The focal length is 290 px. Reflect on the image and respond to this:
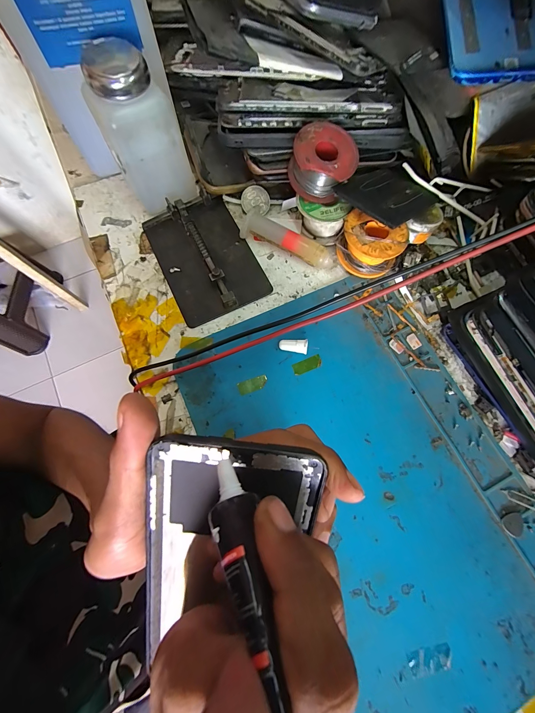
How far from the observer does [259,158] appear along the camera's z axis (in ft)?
0.807

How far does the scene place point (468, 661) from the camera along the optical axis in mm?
169

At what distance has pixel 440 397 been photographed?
0.718ft

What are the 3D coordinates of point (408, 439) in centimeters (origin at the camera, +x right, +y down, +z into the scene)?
(10.6, 6.2, 20.9)

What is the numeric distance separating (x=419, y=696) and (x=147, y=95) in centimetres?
41.8

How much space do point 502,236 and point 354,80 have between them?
205 mm

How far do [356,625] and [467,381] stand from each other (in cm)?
18.9

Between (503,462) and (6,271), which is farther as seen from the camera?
(6,271)

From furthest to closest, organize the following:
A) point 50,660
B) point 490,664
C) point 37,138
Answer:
point 37,138
point 50,660
point 490,664

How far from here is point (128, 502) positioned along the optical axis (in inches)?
4.61

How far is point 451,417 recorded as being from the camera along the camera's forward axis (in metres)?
0.213

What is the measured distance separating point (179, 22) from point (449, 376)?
1.347ft

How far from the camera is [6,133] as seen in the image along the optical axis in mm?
994

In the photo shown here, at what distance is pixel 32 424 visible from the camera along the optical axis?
298 millimetres

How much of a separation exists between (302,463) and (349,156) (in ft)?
0.769

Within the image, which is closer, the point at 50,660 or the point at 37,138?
the point at 50,660

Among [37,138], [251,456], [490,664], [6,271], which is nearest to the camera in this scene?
[251,456]

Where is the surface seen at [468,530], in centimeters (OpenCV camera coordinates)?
(14.0, 12.0, 19.0)

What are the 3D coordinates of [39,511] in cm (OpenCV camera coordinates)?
(-20.7, 14.2, 26.9)

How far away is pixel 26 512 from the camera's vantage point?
25.6 cm

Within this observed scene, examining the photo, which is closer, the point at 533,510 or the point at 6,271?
the point at 533,510

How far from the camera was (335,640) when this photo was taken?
0.070 metres

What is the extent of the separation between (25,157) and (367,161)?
135.8 centimetres
